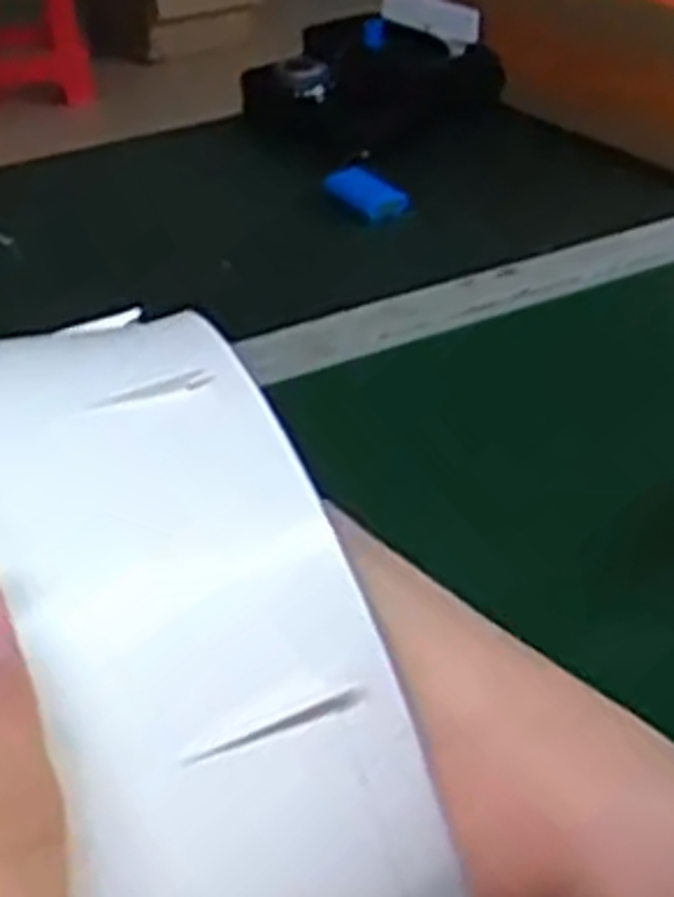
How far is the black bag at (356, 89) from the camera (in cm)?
119.0
